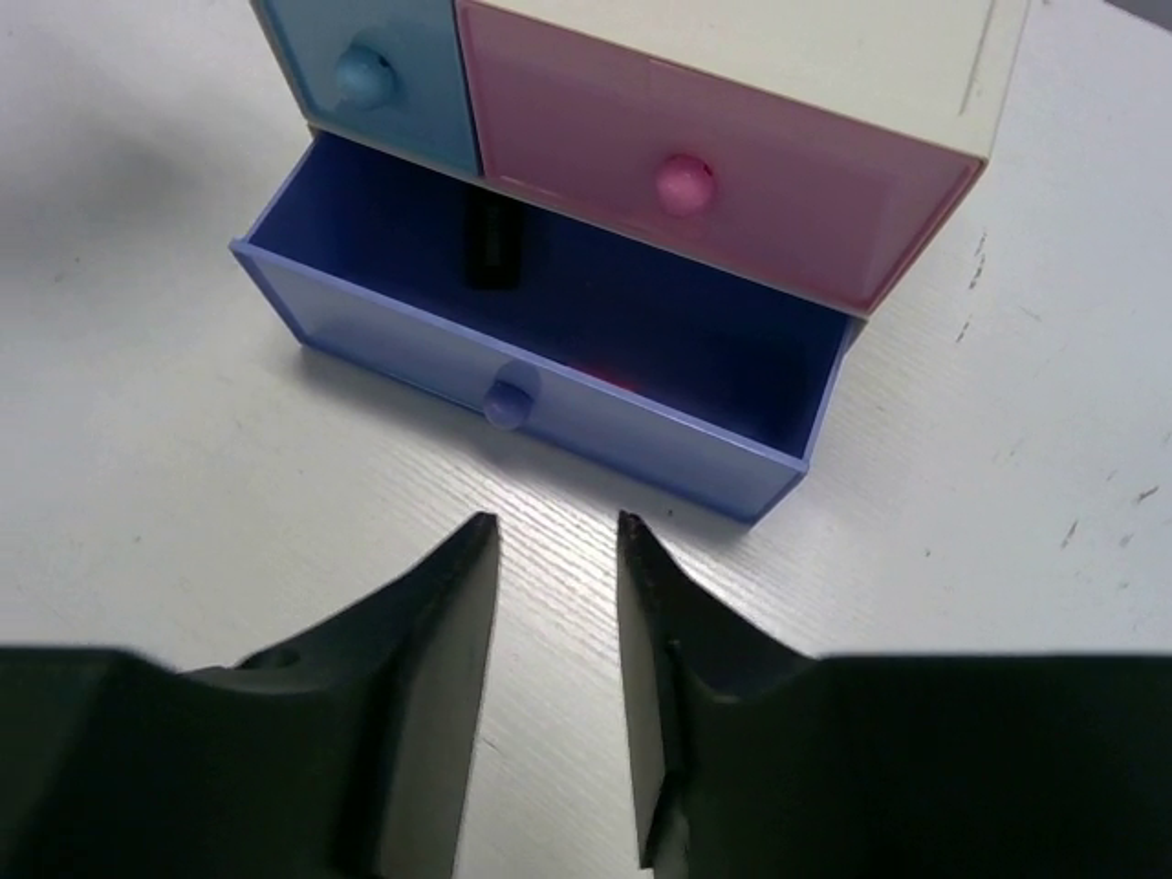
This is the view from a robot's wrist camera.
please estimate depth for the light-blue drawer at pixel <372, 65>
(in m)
0.233 m
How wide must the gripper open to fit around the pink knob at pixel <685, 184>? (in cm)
1.8 cm
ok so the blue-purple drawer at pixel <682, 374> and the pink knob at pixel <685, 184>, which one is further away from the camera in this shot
the blue-purple drawer
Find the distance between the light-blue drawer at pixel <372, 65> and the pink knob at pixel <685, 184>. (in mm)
111 mm
